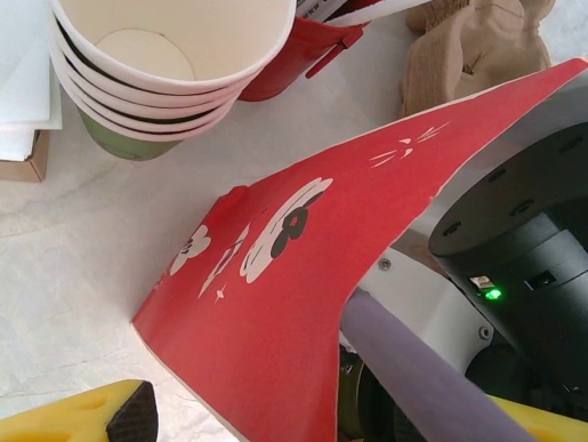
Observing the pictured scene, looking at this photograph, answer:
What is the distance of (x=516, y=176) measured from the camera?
0.134 metres

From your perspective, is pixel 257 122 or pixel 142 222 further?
pixel 257 122

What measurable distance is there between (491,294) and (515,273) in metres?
0.010

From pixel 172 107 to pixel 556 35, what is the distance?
0.497m

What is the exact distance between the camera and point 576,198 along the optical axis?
101 millimetres

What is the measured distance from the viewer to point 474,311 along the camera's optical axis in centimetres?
21.0

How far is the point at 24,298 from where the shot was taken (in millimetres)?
270

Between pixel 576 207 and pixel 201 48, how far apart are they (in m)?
0.203

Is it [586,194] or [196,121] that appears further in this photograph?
[196,121]

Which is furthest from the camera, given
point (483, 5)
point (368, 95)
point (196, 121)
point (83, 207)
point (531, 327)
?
point (368, 95)

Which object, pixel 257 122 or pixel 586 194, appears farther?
pixel 257 122

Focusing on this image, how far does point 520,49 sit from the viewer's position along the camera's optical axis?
36.3cm

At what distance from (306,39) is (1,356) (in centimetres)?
26.3

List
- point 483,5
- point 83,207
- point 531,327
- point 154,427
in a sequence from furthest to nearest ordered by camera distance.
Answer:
1. point 483,5
2. point 83,207
3. point 531,327
4. point 154,427

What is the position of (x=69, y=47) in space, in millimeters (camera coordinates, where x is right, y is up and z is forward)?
(-78, 60, 153)

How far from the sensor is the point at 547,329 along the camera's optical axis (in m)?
0.118

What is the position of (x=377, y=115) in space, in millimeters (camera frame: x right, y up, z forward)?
(72, 91, 397)

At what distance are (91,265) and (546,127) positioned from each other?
10.40 inches

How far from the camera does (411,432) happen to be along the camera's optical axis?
84 mm

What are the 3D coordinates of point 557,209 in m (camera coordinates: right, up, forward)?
(0.061, 0.003, 0.106)

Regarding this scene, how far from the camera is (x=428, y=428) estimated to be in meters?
0.065

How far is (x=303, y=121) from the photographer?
14.40 inches

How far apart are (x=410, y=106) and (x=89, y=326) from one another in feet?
0.922
